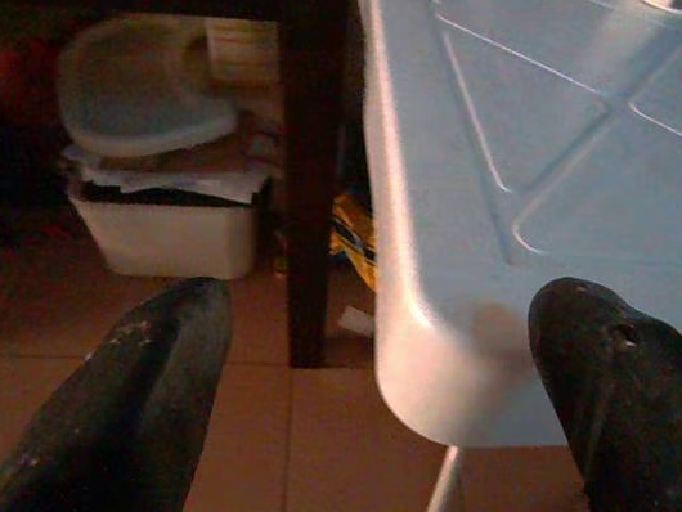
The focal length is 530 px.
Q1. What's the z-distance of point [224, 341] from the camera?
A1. 99 millimeters

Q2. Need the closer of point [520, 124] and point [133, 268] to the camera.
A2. Point [520, 124]

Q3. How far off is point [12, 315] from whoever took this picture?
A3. 946 millimeters

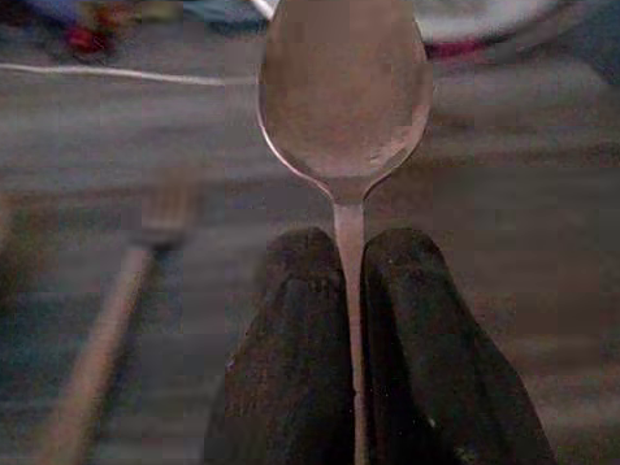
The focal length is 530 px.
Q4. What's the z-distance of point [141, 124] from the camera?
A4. 337 millimeters

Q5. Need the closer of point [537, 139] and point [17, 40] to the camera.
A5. Point [537, 139]

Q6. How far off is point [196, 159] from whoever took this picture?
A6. 288 millimeters

